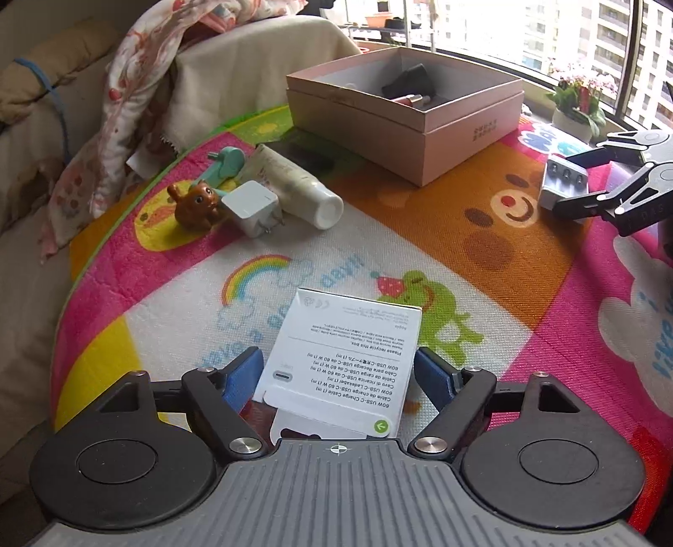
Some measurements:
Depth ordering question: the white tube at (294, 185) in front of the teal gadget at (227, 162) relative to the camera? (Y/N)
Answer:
Y
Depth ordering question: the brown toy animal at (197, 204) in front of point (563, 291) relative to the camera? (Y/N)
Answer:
N
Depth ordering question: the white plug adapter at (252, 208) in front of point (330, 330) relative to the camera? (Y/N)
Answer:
N
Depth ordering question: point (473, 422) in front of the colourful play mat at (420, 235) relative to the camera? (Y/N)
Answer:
Y
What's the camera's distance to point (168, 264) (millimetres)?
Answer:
227mm
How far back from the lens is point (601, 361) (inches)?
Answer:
5.5in
